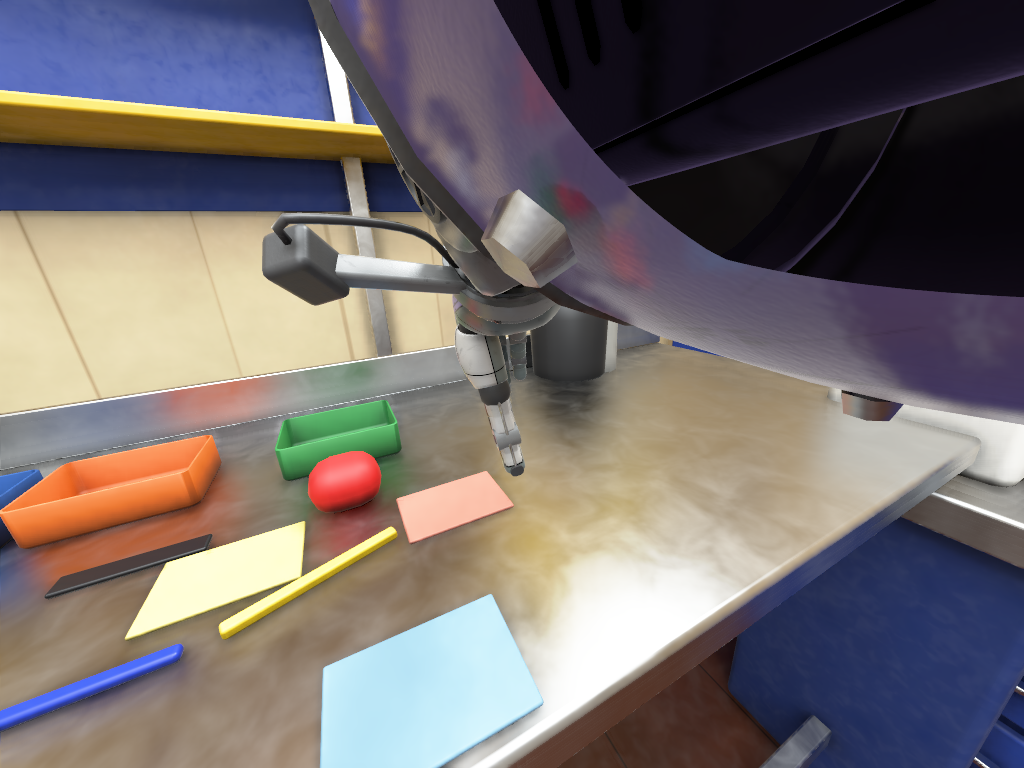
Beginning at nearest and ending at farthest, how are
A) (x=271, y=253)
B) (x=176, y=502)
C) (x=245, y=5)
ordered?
(x=271, y=253)
(x=176, y=502)
(x=245, y=5)

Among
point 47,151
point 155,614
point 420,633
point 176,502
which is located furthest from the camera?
point 47,151

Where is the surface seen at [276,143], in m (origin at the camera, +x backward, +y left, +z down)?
(-0.839, 0.548, -0.560)

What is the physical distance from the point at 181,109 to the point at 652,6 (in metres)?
1.030

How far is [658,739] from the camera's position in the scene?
0.876 meters

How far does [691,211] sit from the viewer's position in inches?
3.55

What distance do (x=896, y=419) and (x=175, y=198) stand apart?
1542 mm

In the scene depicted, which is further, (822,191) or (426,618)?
(426,618)

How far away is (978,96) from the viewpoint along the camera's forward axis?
0.208 ft

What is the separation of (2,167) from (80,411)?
0.631m

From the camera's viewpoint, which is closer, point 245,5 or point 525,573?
point 525,573

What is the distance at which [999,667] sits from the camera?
19.99 inches

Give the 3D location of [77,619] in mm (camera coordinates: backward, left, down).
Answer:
(-308, 371, 201)

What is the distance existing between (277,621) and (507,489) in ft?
0.821

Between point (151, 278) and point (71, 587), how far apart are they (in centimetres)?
87.5

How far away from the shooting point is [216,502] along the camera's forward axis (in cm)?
45.7

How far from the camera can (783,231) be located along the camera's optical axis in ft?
0.259

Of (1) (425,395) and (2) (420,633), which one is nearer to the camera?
(2) (420,633)

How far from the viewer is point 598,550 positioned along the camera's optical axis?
0.348m

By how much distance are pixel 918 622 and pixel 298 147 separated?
1.539 meters

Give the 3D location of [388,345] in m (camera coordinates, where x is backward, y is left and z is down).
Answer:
(-1.147, 0.393, -0.123)

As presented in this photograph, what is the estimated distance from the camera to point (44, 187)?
0.782 m

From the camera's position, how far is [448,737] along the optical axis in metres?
0.214
